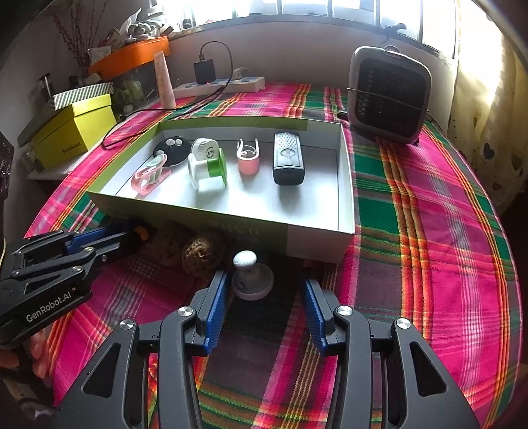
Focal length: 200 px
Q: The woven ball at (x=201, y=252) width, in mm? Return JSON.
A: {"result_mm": 24}
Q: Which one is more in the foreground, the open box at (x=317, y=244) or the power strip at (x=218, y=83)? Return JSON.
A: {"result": "open box"}
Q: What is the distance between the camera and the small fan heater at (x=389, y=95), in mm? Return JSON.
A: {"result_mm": 187}
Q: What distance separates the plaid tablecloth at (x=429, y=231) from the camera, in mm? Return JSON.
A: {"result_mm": 139}
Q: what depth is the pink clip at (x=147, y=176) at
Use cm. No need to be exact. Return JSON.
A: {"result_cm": 18}
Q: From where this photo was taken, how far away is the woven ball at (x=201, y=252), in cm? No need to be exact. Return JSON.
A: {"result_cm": 11}
